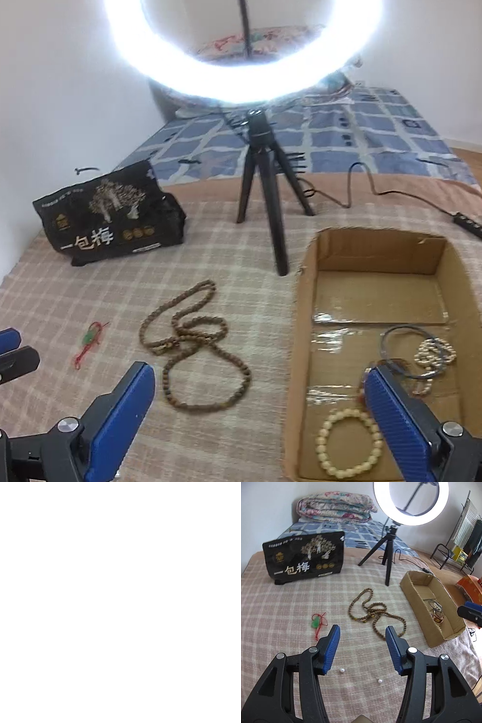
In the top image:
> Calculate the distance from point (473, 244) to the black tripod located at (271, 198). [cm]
31
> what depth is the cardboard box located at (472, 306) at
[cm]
22
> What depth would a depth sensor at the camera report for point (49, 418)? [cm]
26
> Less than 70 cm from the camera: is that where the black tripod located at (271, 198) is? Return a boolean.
True
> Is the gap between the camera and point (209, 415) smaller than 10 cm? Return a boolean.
False
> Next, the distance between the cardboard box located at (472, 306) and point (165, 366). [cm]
32
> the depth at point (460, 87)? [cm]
110
